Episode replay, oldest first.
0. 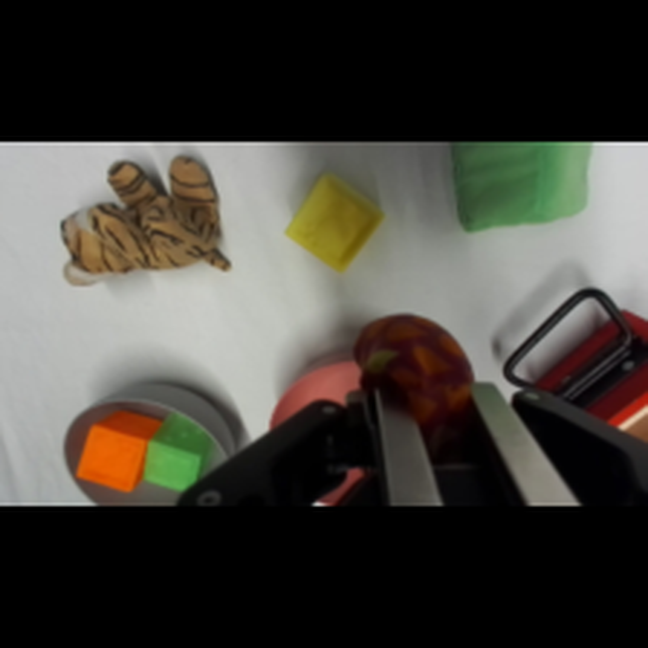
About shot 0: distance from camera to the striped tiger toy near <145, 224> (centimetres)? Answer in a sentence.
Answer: The depth is 24.0 centimetres.
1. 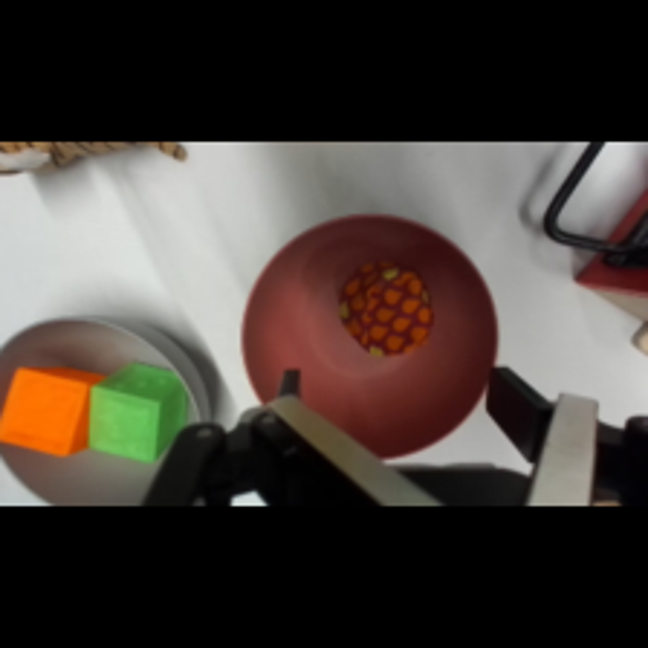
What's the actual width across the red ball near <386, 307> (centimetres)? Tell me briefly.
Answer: Just about 6.7 centimetres.
